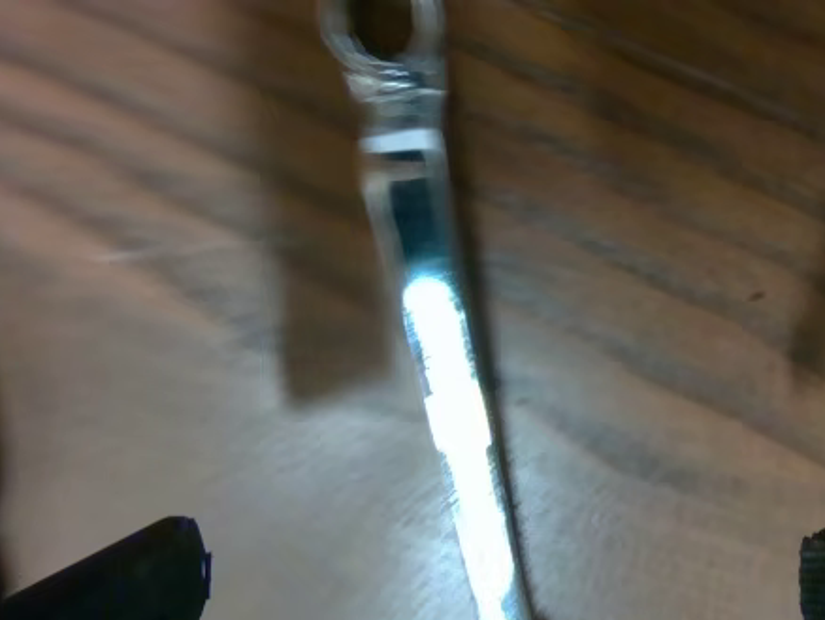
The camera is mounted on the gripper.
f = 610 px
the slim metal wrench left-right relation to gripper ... left
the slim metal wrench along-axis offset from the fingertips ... 3.2cm
